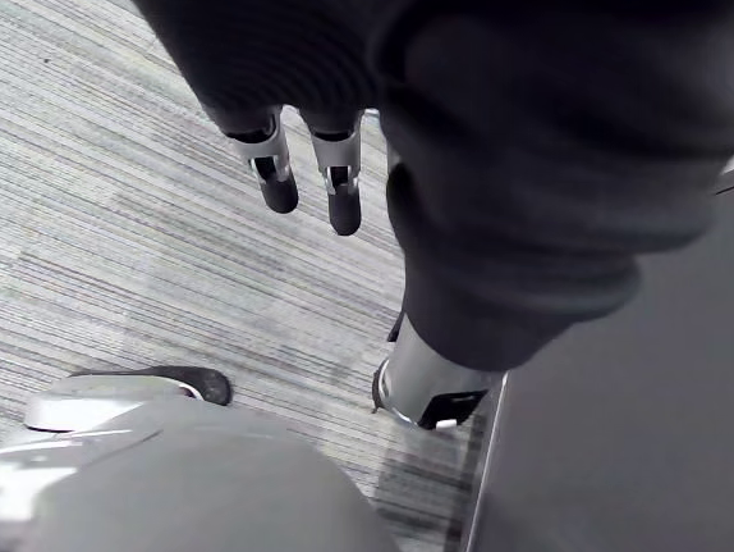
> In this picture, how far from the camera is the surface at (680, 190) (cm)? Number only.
4.7
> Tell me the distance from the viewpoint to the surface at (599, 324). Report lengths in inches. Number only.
13.5
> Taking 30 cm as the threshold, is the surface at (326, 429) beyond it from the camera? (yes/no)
Yes
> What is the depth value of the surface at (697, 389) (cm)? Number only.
24.8
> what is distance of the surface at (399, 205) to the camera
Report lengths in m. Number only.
0.073
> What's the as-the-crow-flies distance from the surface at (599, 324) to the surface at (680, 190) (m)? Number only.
0.348
